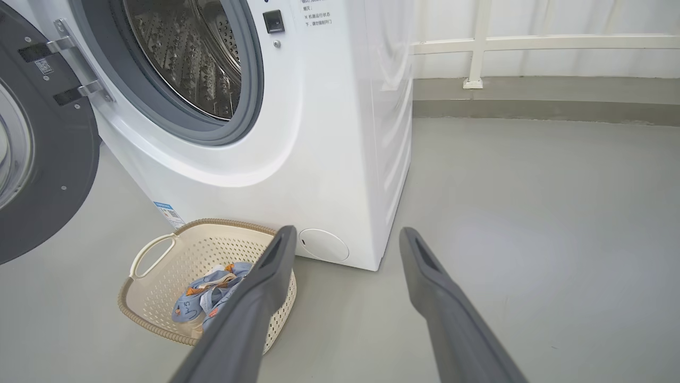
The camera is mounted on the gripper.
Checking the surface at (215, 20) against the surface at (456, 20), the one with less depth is the surface at (215, 20).
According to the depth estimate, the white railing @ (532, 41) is 92cm from the camera.
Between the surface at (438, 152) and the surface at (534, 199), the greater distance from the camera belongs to the surface at (438, 152).
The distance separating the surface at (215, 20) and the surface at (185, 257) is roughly 56cm.
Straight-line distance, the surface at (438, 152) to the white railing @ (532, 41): 57cm.
